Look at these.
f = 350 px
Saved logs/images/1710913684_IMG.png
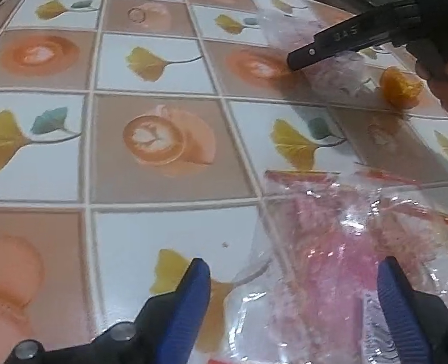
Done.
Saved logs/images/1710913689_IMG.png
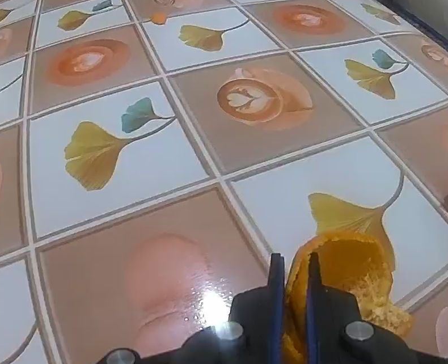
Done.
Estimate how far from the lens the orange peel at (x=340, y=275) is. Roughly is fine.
5 inches.
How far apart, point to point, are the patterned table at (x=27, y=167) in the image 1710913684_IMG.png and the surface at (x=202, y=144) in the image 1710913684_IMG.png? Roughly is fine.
4 inches.
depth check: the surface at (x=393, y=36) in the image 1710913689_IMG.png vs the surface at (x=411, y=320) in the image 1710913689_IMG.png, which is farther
The surface at (x=393, y=36) in the image 1710913689_IMG.png.
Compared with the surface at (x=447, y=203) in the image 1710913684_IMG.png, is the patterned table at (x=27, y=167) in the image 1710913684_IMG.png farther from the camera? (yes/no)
No.
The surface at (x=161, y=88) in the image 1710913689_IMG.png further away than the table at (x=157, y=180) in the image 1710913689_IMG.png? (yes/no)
Yes.
